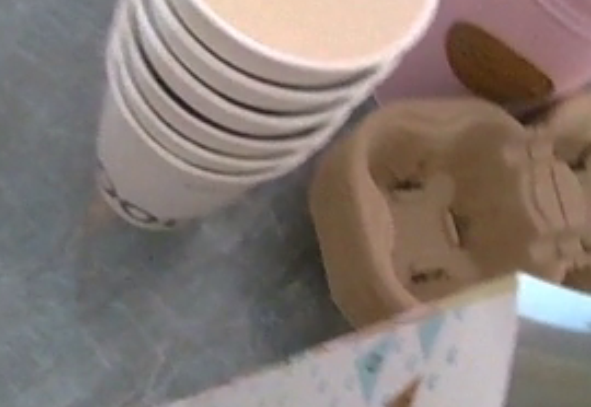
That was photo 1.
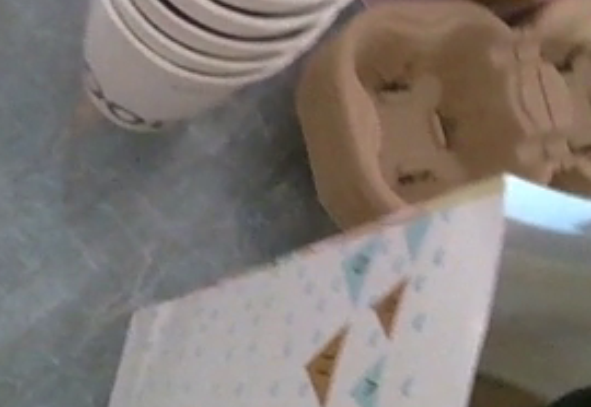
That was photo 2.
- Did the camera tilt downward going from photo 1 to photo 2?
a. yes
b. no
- a
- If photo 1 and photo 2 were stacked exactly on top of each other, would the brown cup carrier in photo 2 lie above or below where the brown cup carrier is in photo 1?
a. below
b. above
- b
